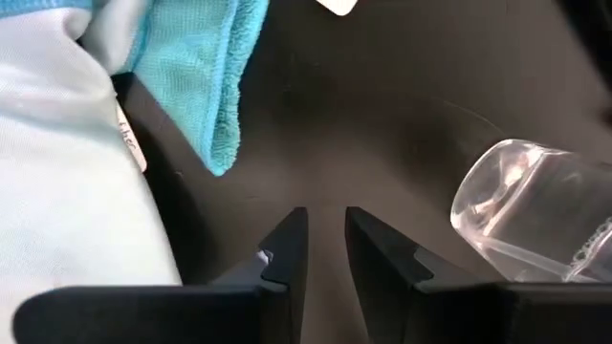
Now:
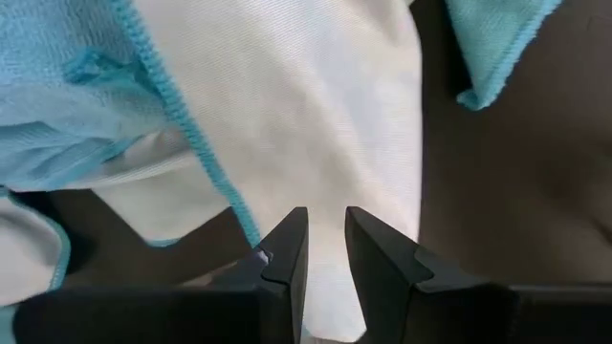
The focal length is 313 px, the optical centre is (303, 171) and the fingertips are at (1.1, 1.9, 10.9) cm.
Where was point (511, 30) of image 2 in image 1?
[201, 105]
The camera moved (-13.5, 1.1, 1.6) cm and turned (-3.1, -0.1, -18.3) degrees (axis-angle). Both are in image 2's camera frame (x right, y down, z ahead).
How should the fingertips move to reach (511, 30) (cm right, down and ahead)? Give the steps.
Match in image 1: (201, 105)
Lens distortion: small
With the camera's turn undone = (201, 105) rotated by (3.1, 0.1, 18.3) degrees = (229, 58)
Disparity in x = 229 - 511 = -282 px
Pixels from centre = 229 - 303 = -74 px
Depth = (focal length * move right - pixels from centre * move ahead) / disparity = (313 * (-13.5) - (-74) * 1.6) / (-282) = (-4225.5 - (-118.4)) / (-282) = -4107.1 / (-282) = 14.6 cm
Right of the camera ~ 9.8 cm
Down from the camera ~ -6.7 cm
From the fingertips = (right, down, depth) - fingertips = (9.8, -6.7, 14.6) - (1.1, 1.9, 10.9) = (8.7, -8.6, 3.7) cm
Is that point where the fingertips would close? no
